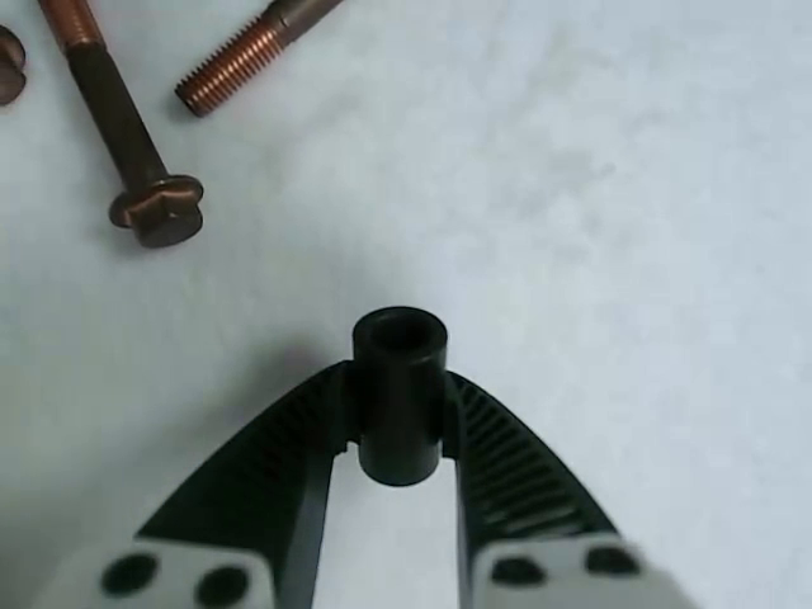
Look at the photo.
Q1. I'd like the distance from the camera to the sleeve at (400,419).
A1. about 12.0 cm

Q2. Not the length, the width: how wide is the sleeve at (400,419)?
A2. about 1.9 cm

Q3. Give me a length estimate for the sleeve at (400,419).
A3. about 4.1 cm

